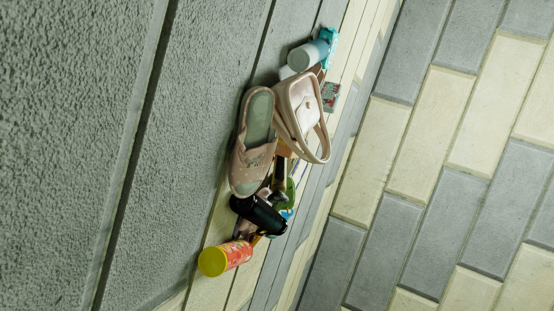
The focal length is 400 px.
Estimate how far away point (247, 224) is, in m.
1.145
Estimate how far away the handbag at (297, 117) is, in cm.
99.3
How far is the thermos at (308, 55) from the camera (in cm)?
110.2
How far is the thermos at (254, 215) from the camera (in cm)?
107.2
